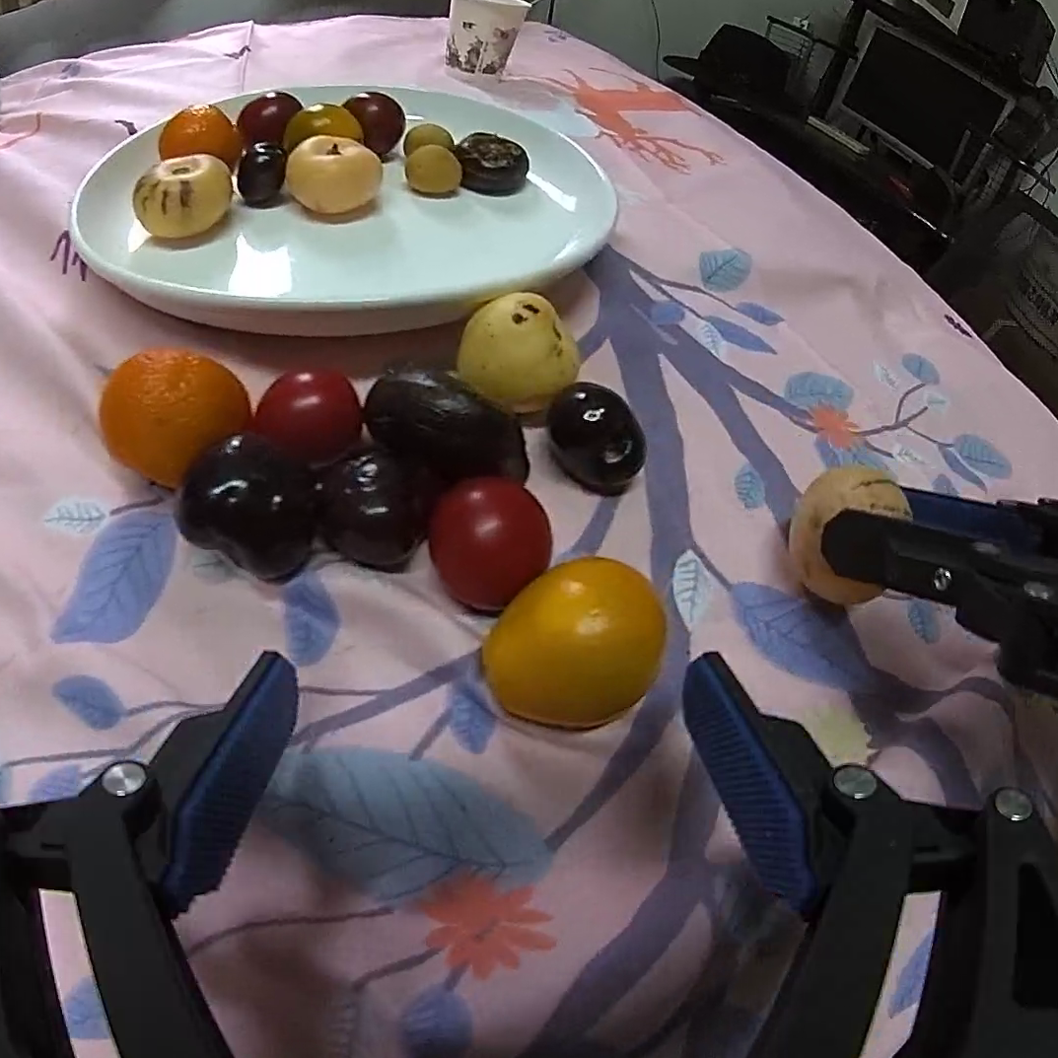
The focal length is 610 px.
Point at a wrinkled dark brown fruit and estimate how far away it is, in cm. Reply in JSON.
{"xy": [447, 424], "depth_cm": 15.3}
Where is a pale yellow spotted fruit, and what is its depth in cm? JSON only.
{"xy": [519, 352], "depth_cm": 17.8}
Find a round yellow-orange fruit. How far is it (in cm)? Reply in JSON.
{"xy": [575, 643], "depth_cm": 12.1}
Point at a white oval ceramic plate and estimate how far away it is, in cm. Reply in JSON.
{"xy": [489, 256], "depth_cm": 25.0}
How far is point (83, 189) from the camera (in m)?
0.205
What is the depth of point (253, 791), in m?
0.088
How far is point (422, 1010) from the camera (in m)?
0.079
